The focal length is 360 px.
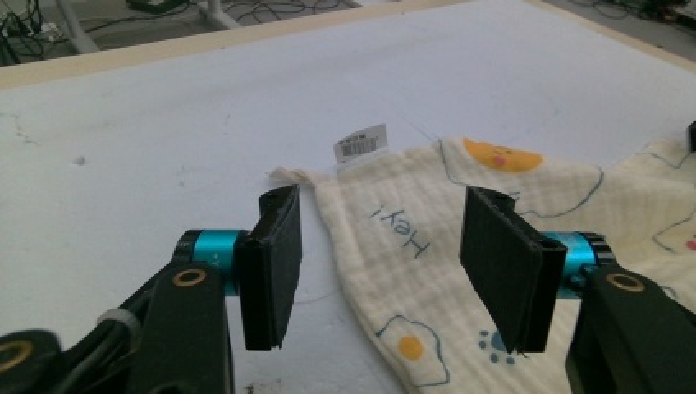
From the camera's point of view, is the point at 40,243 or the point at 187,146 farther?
the point at 187,146

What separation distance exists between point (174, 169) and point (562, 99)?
301 millimetres

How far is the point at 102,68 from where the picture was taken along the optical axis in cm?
25.7

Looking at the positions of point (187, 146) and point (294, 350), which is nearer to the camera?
point (294, 350)

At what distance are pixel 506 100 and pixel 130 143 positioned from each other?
0.887ft

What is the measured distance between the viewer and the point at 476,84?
0.979 ft

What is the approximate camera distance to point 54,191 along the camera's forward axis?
0.18 meters

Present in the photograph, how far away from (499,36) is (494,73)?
9.0 centimetres

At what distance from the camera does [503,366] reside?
0.13 meters

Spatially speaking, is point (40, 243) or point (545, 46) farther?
point (545, 46)

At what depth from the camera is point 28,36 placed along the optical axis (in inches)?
57.82

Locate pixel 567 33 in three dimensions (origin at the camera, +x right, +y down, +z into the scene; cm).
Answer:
(25.1, -18.8, 40.6)

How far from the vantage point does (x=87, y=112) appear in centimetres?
22.1

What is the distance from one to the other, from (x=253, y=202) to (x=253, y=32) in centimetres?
20.7

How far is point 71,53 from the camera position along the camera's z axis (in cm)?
142.9

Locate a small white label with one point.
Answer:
(358,146)

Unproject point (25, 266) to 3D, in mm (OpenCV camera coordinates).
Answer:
(-137, 29, 150)

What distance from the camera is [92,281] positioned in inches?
5.84
